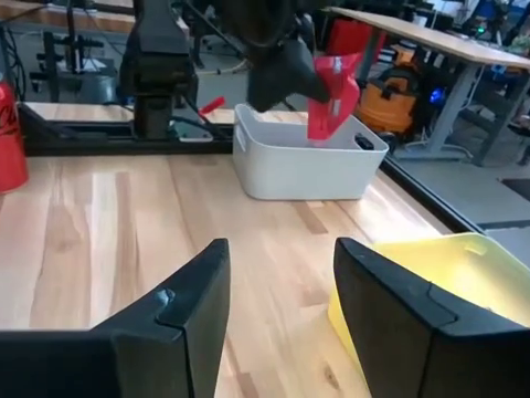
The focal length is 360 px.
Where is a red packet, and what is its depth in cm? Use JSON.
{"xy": [337, 67], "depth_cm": 37.8}
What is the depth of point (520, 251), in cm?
199.4
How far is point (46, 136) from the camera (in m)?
0.458
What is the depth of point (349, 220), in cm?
46.5
